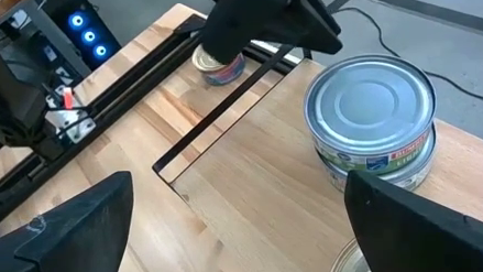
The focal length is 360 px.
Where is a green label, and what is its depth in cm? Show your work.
Location: (402, 158)
Opposite edges: (323, 157), (416, 156)
Span in the image = sqrt((416 - 323)^2 + (157 - 156)^2) = 93 px
Actual span: about 6.0 cm
Distance from the camera = focal length * actual span / span in the image = 360 * 6.0 / 93 = 23.2 cm
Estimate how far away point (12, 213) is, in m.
0.634
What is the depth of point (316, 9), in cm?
29.1
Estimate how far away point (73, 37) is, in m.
2.161
